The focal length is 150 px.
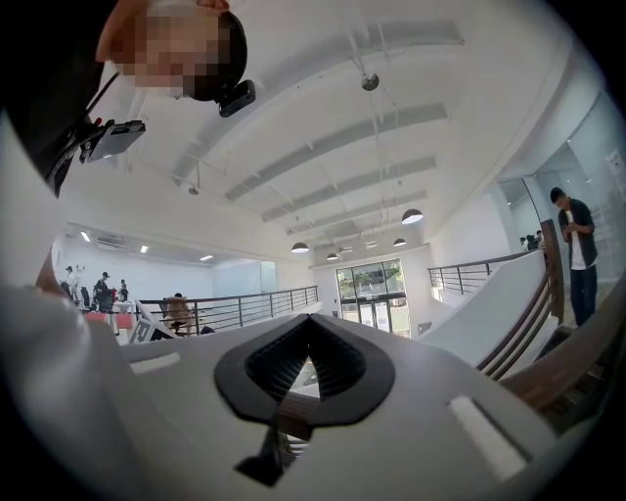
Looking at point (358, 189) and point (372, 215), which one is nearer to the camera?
point (358, 189)

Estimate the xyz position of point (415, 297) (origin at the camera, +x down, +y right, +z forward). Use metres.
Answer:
(2.098, 4.171, 5.181)

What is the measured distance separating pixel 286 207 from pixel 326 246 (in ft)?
10.635

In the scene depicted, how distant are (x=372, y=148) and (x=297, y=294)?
5.163 metres

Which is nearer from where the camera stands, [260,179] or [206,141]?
[206,141]

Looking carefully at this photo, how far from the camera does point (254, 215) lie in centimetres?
415.8

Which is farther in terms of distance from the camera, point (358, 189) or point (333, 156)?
point (358, 189)

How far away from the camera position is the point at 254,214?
4164mm

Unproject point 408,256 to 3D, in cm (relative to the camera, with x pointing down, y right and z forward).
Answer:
(42.7, 392.1, 548.1)

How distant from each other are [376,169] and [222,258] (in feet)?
19.875

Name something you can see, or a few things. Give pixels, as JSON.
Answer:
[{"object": "handrail", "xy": [578, 377]}]

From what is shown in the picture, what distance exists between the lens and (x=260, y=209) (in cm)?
397.7

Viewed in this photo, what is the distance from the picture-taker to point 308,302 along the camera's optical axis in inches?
243.34

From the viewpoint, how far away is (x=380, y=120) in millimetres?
1778

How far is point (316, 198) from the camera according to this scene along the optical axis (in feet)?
11.766

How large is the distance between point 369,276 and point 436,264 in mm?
2723

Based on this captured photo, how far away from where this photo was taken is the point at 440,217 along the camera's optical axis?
322.3cm

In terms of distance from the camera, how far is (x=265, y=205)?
12.605 feet
